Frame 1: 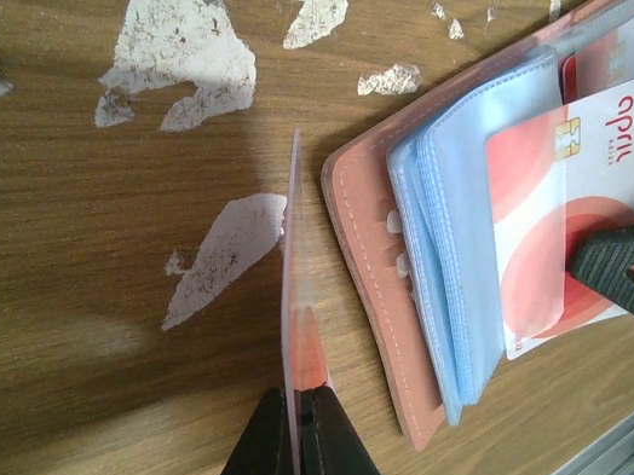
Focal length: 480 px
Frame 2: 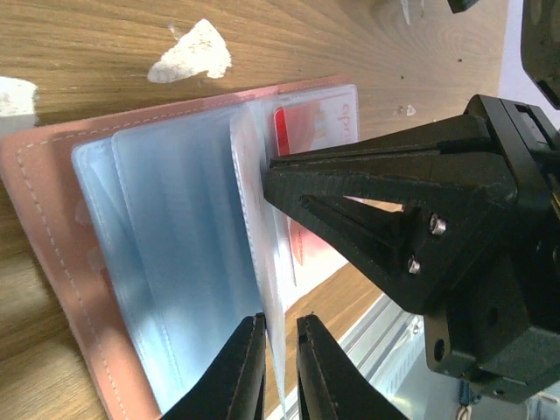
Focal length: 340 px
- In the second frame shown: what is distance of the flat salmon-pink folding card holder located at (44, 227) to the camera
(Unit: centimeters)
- 8.6 cm.
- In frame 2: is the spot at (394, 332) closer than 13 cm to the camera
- Nope.
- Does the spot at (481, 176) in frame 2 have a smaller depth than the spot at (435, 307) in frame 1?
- Yep.
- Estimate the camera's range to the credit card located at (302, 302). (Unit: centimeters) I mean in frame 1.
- 11.2 cm.
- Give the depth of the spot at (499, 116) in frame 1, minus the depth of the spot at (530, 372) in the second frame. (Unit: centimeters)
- 2.8 cm.
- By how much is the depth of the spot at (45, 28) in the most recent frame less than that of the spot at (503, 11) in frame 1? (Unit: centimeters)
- 5.3 cm.
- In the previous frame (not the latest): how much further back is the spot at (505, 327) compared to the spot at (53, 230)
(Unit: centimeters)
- 7.7 cm.
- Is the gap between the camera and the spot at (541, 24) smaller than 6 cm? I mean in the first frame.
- Nope.
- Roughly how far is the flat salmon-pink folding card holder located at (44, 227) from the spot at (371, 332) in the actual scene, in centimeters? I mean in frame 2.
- 24.8 cm.
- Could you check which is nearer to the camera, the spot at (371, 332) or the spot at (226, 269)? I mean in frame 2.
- The spot at (226, 269).
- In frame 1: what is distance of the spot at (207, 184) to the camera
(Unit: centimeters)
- 9.4 cm.
